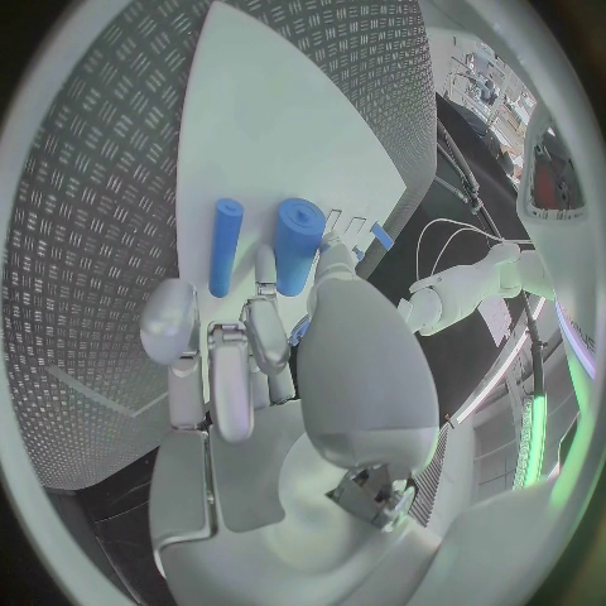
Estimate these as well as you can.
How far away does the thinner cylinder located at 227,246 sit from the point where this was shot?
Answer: About 8.3 centimeters
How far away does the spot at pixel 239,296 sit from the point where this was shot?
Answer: About 14.6 centimeters
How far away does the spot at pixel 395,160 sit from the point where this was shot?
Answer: About 18.1 centimeters
